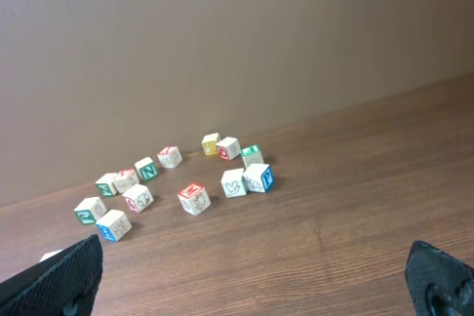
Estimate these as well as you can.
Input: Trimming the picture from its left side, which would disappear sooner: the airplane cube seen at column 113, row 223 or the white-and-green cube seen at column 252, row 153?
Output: the airplane cube
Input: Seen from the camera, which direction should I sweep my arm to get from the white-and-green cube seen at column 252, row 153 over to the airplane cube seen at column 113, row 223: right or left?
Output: left
